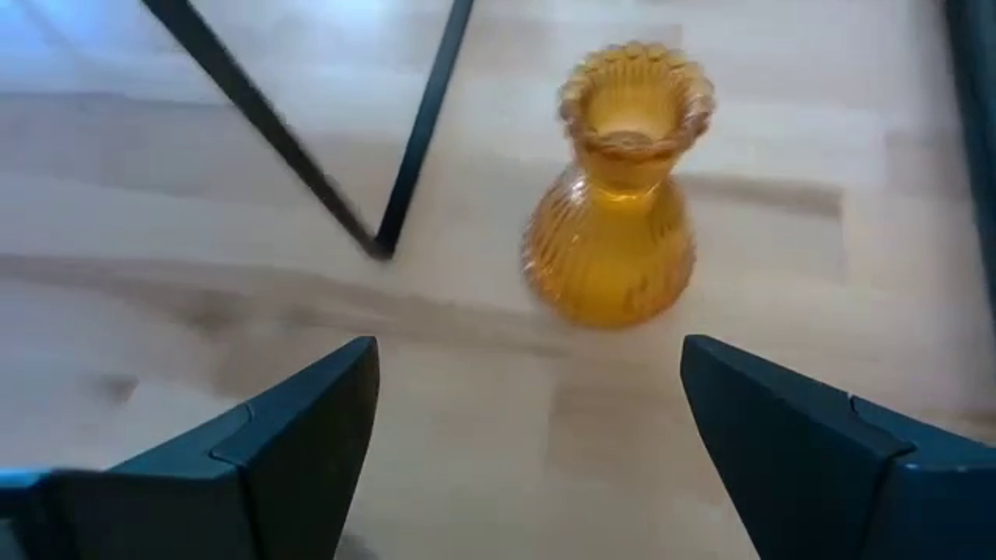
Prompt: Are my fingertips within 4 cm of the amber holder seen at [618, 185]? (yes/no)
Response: No

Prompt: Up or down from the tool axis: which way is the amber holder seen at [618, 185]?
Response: Up

